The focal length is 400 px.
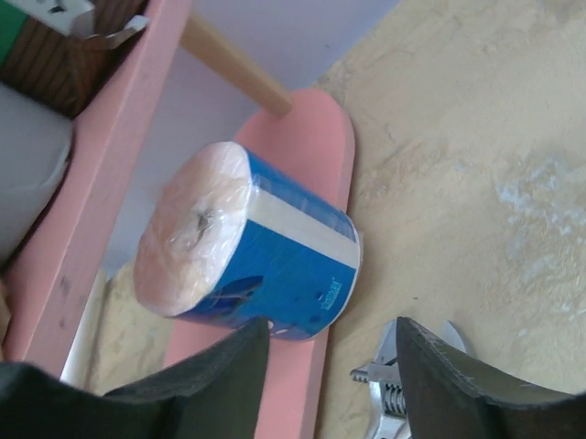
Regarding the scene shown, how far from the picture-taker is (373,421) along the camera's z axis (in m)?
0.248

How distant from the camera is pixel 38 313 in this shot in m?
0.168

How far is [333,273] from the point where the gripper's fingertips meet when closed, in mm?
106

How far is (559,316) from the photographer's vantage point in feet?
0.671

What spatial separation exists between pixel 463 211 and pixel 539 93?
0.098 m

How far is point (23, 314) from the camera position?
0.179 metres

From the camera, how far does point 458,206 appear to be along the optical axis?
0.886 feet

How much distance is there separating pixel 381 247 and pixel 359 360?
85mm

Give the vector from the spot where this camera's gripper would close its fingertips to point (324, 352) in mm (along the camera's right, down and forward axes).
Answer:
(9, 58, 139)

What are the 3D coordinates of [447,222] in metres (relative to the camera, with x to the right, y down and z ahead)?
(0.110, 0.002, 0.272)

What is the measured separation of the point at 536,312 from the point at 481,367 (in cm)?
16.1

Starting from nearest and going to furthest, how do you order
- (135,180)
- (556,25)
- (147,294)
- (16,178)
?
(16,178) → (147,294) → (556,25) → (135,180)

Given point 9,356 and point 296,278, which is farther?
point 296,278

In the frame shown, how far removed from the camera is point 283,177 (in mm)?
239

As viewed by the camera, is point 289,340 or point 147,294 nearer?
point 147,294

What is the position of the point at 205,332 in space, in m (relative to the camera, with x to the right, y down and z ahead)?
(-0.076, 0.100, 0.360)

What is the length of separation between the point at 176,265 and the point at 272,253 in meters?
0.055

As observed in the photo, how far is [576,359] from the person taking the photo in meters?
0.192

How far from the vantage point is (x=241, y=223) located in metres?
0.207

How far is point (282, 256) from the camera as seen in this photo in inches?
8.76

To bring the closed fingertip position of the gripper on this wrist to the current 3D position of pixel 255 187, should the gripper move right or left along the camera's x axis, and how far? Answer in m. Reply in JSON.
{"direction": "left", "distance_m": 0.033}

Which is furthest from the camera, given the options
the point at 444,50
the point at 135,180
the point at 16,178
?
the point at 135,180

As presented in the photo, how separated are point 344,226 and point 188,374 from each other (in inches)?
7.53

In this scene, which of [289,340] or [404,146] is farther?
[404,146]

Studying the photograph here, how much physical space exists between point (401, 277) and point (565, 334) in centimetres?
10.9

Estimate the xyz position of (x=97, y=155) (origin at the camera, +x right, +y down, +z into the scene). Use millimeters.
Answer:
(-90, -29, 194)

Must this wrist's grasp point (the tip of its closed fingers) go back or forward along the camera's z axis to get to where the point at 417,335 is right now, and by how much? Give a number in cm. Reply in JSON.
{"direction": "back", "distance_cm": 3.1}
